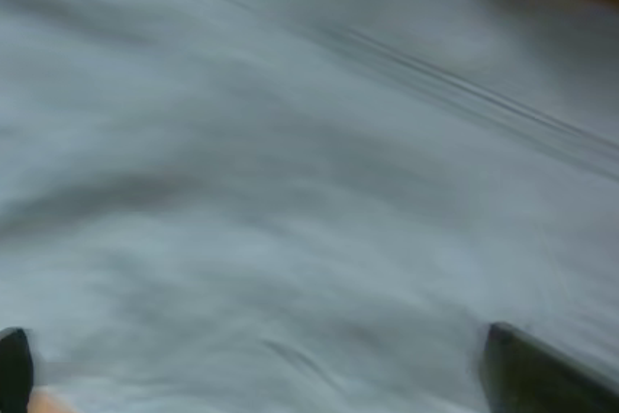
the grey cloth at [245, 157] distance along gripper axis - 13.6 cm.
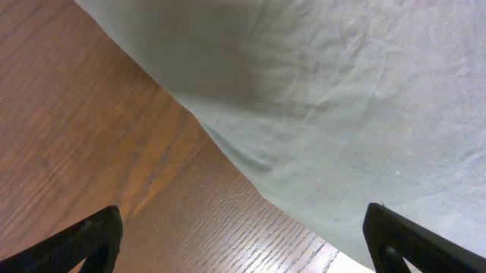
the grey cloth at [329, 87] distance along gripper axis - 11.2 cm.
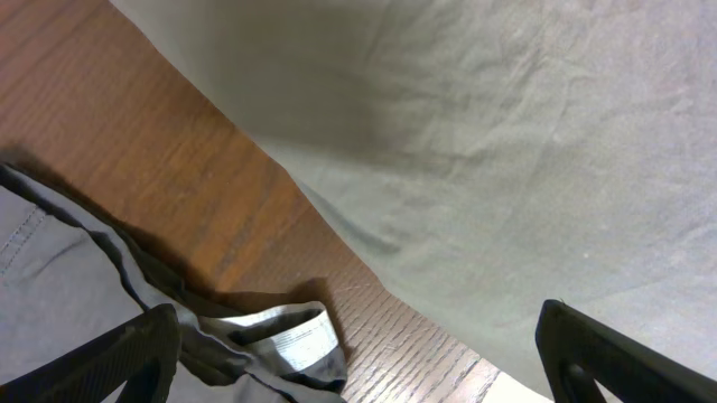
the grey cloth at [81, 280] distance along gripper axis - 12.5 cm.
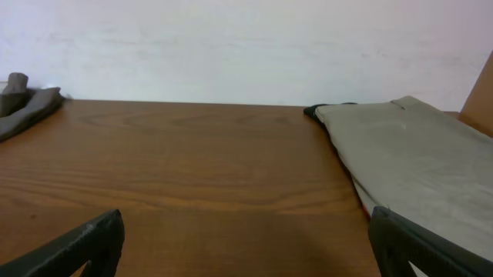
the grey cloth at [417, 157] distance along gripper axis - 24.1 cm.
